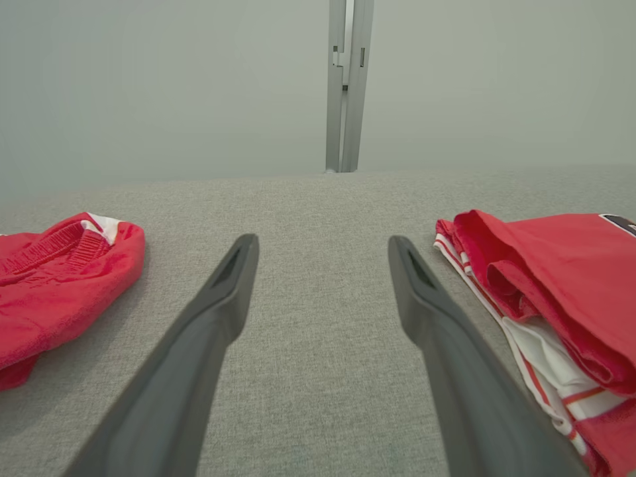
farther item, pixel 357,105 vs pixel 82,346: pixel 357,105
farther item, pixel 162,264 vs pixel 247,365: pixel 162,264
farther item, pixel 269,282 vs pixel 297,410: pixel 269,282
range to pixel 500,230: 241 millimetres
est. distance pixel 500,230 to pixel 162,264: 273 millimetres
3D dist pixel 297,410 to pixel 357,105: 655 millimetres
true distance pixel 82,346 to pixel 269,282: 133 millimetres
